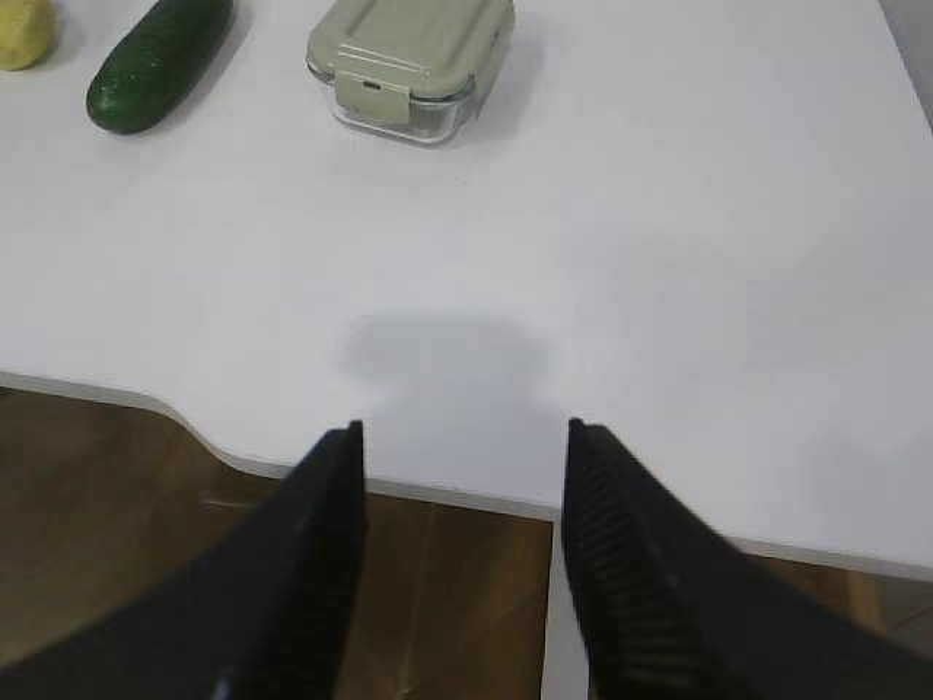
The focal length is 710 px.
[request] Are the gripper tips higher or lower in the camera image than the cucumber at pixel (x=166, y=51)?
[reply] Lower.
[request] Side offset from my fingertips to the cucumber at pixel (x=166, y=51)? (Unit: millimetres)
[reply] 174 millimetres to the left.
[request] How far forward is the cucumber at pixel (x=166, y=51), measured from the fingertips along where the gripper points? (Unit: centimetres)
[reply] Around 37.7 centimetres.
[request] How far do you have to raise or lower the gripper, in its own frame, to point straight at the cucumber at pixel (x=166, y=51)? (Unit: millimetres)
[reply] 42 millimetres up.
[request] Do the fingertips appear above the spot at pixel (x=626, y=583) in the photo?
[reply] Yes.
